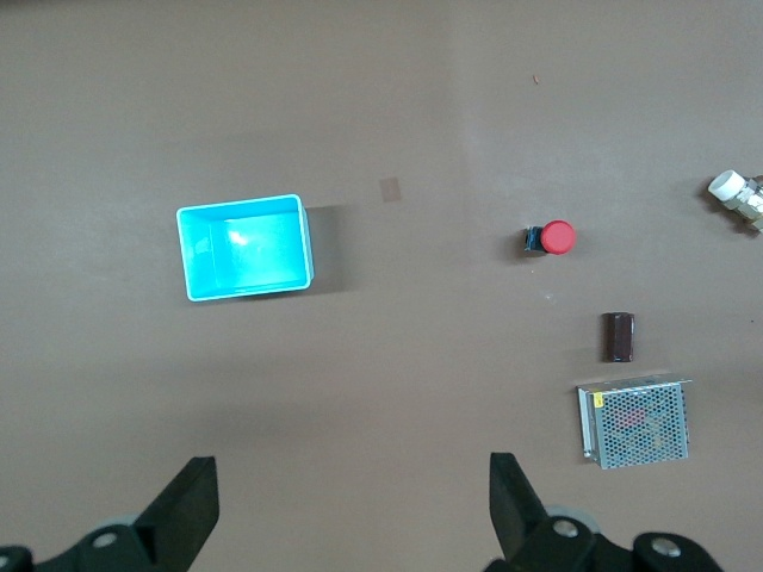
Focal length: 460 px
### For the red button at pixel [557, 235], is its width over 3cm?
yep

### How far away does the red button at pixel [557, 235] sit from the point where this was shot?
~52.6cm

